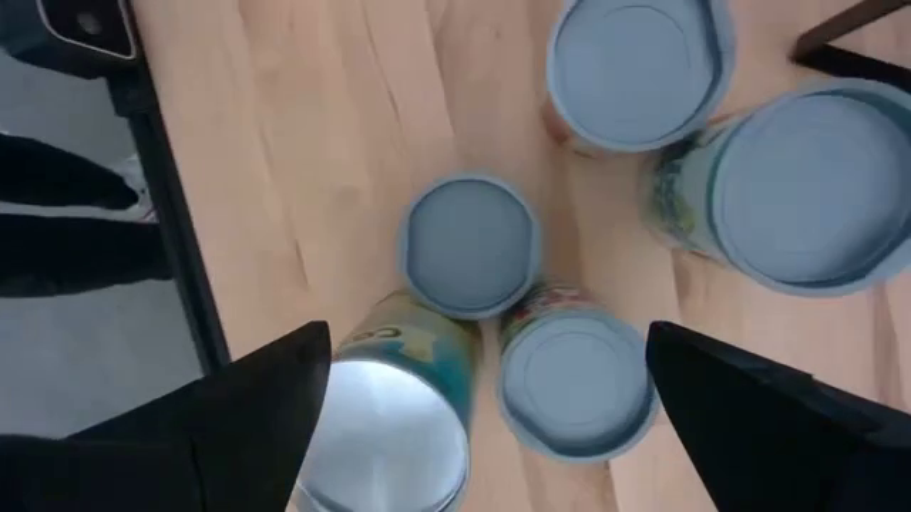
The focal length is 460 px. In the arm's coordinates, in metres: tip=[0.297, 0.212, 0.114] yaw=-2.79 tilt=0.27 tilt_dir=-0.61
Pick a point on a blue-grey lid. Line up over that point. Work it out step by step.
Blue-grey lid: pixel (470, 248)
Where the gripper would land: (510, 270)
Offset right in the picture ≈ -0.018 m
Offset up in the picture ≈ 0.010 m
Picture right, in the arm's axes = (cos(yaw), sin(yaw)) = (cos(-2.79), sin(-2.79)) = (-0.939, -0.344)
Picture up, in the arm's axes = (-sin(yaw), cos(yaw)) = (0.344, -0.939)
Move = offset right × picture right + offset up × picture up = -0.018 × (-0.939, -0.344) + 0.010 × (0.344, -0.939) = (0.020, -0.003) m
Target = tip + move = (0.297, 0.212) + (0.020, -0.003) = (0.317, 0.209) m
Distance to move = √(0.020² + (-0.003)²) = 0.02022 m
Already lined up (within 0.02 m)? 0.02022 ≥ 0.02, so no
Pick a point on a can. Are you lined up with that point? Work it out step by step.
Can: pixel (776, 194)
Where the gripper would land: (510, 270)
Offset right in the picture ≈ 0.085 m
Offset up in the picture ≈ 0.034 m
Picture right, in the arm's axes = (cos(yaw), sin(yaw)) = (cos(-2.79), sin(-2.79)) = (-0.939, -0.344)
Picture up, in the arm's axes = (-sin(yaw), cos(yaw)) = (0.344, -0.939)
Move = offset right × picture right + offset up × picture up = 0.085 × (-0.939, -0.344) + 0.034 × (0.344, -0.939) = (-0.068, -0.061) m
Target = tip + move = (0.297, 0.212) + (-0.068, -0.061) = (0.229, 0.151) m
Distance to move = √((-0.068)² + (-0.061)²) = 0.091 m
Lined up (within 0.02 m)? 0.091 ≥ 0.02, so no
